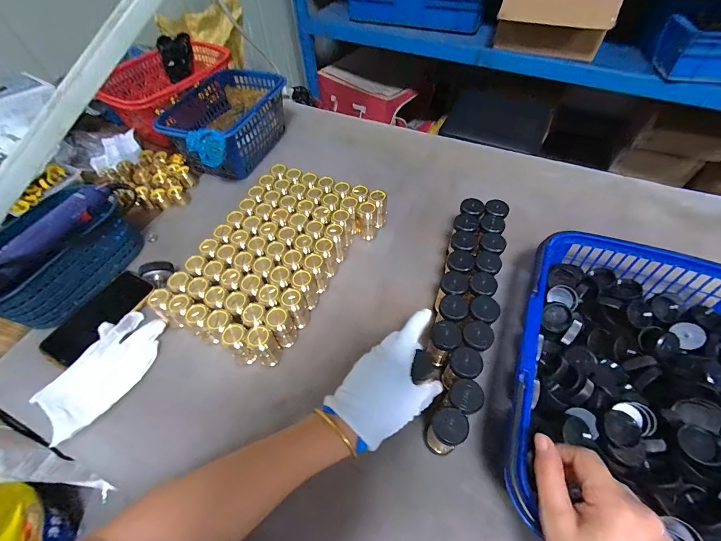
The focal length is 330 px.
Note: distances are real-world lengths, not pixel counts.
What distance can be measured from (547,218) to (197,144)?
60.8 cm

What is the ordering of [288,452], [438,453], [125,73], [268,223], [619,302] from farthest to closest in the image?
[125,73] > [268,223] > [619,302] > [438,453] > [288,452]

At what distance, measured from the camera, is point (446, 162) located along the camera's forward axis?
0.63 m

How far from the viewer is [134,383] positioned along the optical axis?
426mm

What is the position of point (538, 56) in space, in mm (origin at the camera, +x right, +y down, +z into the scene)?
(540, -648, 989)

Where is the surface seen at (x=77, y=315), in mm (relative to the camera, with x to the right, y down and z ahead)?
(-416, 67, 481)

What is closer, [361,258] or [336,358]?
[336,358]

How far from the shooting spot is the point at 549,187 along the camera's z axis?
58.3 cm

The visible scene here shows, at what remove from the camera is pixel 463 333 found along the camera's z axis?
0.38 meters

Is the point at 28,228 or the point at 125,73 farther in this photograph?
the point at 125,73

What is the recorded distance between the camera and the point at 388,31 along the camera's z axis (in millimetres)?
1209

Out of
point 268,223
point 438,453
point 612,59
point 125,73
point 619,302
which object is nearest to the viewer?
point 438,453

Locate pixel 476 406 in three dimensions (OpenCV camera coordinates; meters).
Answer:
(0.118, 0.138, 0.331)

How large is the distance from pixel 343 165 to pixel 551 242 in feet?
1.32

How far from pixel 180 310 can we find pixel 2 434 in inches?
18.98

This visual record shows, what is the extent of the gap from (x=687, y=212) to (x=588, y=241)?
0.30 meters

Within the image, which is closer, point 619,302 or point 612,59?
point 619,302

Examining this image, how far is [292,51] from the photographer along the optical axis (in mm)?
1384

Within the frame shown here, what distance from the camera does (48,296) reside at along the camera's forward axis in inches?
17.74

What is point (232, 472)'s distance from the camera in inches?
11.13

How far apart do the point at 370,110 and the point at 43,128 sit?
3.875 ft

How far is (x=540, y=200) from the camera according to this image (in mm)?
572
